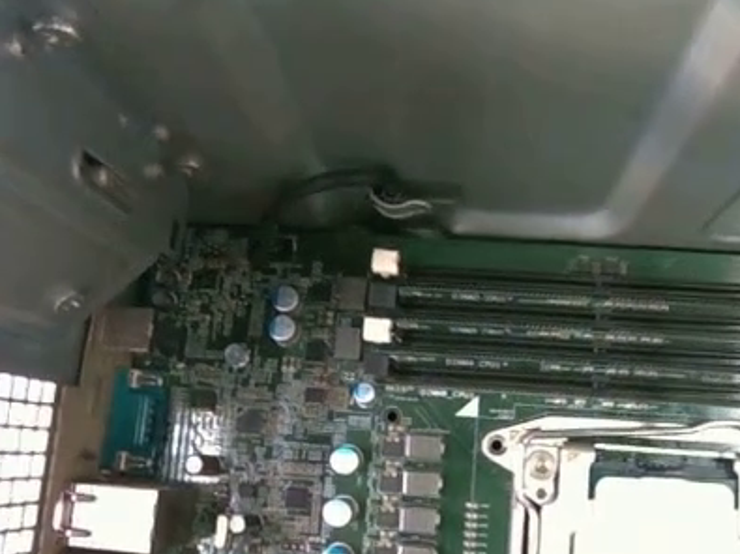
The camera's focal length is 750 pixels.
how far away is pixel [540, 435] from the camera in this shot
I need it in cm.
approximately 21.2 cm
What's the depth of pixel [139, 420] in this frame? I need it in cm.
approximately 22.5 cm
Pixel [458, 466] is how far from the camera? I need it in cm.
approximately 21.6 cm
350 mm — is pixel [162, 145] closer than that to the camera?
yes
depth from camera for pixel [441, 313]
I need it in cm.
approximately 22.5 cm
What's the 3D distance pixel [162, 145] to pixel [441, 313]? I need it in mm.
approximately 93 mm
